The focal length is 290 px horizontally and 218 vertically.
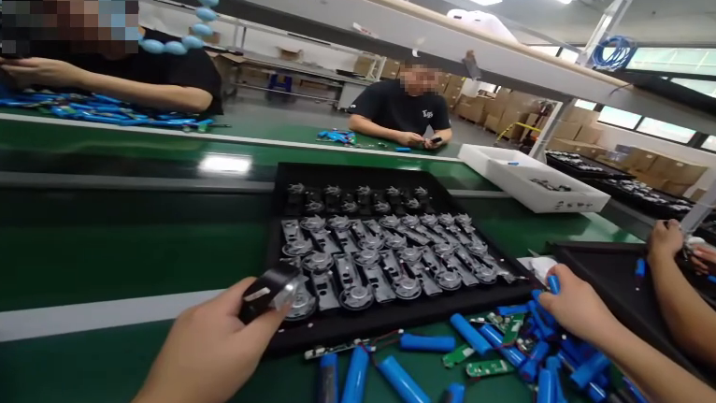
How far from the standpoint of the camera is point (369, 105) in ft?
4.157

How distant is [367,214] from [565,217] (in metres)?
0.824

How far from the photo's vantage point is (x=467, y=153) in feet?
3.568

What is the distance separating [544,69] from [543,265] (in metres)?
0.490

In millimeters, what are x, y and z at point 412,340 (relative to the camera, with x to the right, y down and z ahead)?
(73, 218, 415)

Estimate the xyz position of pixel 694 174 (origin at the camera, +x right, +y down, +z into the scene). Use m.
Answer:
(4.680, -0.359, 3.024)

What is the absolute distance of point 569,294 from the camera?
1.232ft

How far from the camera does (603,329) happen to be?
0.333 meters

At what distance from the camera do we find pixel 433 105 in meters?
1.330

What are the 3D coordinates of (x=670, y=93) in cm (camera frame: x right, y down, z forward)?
(50.5, -22.0, 32.4)

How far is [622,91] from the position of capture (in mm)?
336

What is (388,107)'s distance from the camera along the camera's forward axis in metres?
1.291

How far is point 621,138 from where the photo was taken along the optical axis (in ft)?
13.413

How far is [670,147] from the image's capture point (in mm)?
3742
